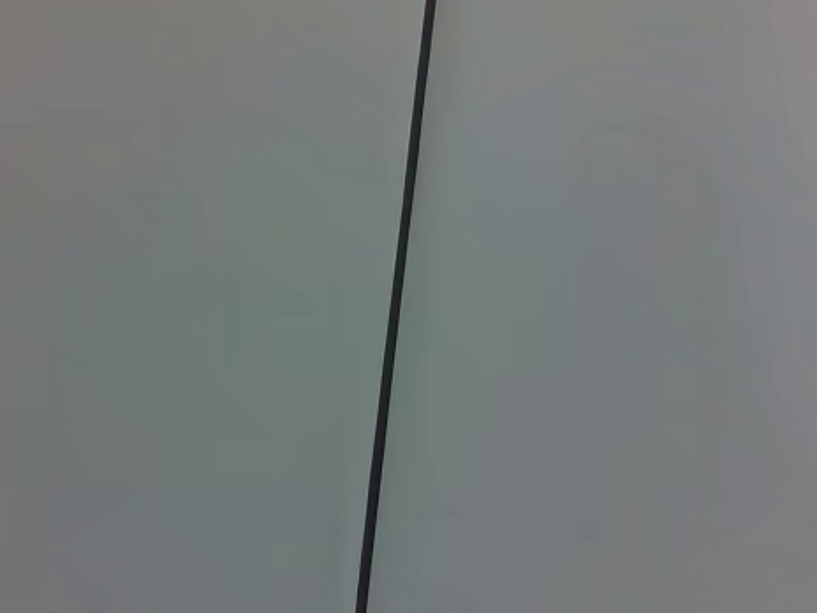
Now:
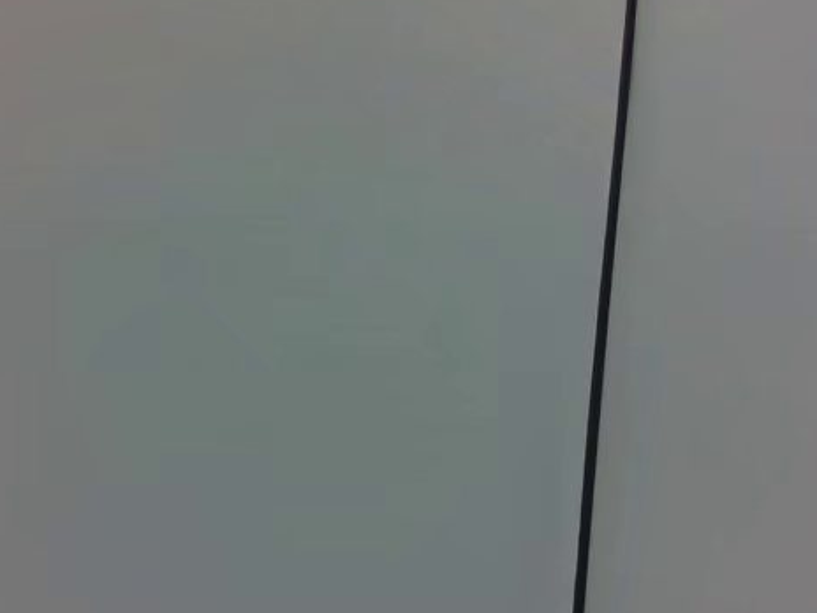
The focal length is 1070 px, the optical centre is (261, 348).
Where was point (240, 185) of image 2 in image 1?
[52, 243]
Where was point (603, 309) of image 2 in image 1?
[389, 374]
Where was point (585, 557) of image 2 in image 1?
[366, 607]
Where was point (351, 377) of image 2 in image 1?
[153, 433]
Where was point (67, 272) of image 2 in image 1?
out of view
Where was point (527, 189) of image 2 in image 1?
[324, 260]
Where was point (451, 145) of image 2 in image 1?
[256, 215]
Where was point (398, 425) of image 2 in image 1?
[197, 480]
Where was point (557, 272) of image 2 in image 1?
[349, 338]
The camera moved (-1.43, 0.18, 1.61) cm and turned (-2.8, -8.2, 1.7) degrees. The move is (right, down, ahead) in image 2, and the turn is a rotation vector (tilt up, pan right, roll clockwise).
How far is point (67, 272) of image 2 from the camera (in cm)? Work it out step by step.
Match in image 1: out of view, so can't triangulate
Estimated depth ≈ 40.6 cm
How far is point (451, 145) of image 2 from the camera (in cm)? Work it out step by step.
Match in image 1: (256, 215)
Lens distortion: small
Corrected for the turn = (256, 215) rotated by (2.8, 8.2, -1.7) degrees = (406, 158)
Parallax in x = 406 - 451 = -45 px
Pixels from centre = 406 - 261 = 145 px
Depth = (focal length · move right - pixels from centre · move ahead) / parallax = (1070 · (-1.43) - 145 · 1.61) / (-45) = (-1530.1 - 233.45) / (-45) = -1763.55 / (-45) = 39.2 cm
